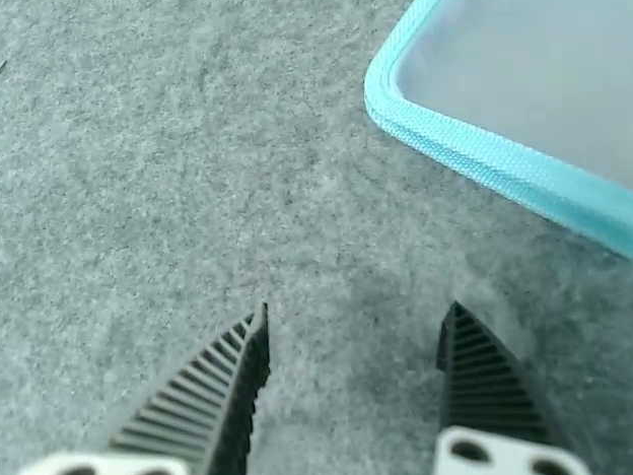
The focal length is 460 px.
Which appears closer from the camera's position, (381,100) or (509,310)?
(509,310)

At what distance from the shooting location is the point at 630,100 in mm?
163

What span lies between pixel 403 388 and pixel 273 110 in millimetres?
131

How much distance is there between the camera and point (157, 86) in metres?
0.236

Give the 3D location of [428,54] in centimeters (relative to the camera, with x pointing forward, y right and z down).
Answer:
(19.6, 4.8, -7.8)

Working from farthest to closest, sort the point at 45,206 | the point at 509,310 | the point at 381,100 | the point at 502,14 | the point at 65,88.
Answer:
1. the point at 65,88
2. the point at 45,206
3. the point at 502,14
4. the point at 381,100
5. the point at 509,310

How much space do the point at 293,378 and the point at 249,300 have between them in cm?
3.5

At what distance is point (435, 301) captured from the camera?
158 millimetres

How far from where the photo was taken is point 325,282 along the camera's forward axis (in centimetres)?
17.2

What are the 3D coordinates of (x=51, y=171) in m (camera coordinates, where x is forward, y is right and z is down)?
(0.236, -0.136, -0.034)

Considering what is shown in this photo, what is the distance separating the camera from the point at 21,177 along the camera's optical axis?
0.789 ft

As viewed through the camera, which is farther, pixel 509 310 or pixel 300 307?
pixel 300 307

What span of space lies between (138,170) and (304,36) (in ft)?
0.335

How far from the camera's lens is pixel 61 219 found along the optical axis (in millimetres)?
222

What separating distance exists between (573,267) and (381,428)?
0.081 m

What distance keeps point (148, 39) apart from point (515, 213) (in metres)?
0.210

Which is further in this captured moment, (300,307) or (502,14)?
(502,14)

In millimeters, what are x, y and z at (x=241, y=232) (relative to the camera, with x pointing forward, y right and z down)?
(190, -31, -2)

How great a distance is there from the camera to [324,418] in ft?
0.510

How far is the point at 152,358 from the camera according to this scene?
7.16 inches

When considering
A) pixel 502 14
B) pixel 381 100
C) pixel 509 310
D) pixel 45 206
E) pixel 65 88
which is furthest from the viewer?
pixel 65 88

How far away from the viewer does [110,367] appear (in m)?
0.186

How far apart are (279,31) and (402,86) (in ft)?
0.241
